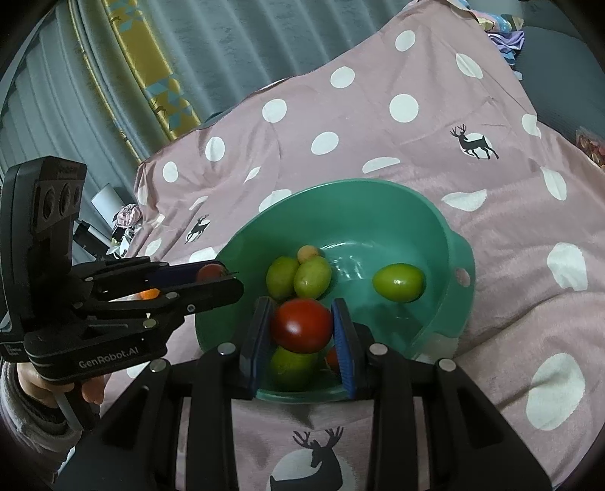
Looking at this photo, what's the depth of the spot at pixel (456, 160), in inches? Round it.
12 in
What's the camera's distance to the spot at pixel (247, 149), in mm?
578 mm
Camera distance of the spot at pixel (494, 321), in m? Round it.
0.14 m
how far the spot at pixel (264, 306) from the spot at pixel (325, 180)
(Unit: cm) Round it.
34 cm
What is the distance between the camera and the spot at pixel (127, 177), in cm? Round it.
102 cm
